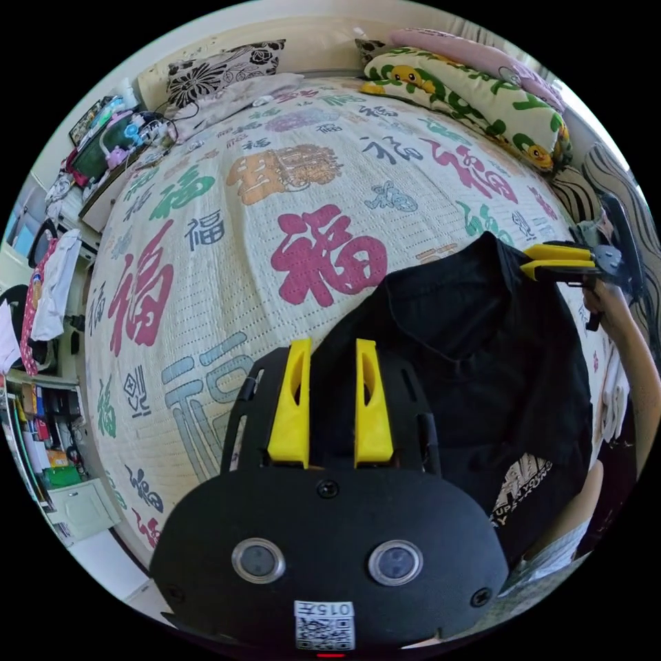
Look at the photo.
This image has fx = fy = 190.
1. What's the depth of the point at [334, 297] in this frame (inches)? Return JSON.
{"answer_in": 8.1}
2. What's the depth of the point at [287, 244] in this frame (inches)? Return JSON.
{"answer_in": 8.4}
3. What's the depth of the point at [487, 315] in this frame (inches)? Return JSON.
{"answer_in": 7.4}
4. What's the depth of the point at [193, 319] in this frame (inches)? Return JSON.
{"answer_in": 8.0}
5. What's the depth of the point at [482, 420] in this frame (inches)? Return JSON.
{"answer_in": 6.8}
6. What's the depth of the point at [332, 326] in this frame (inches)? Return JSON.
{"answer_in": 7.8}
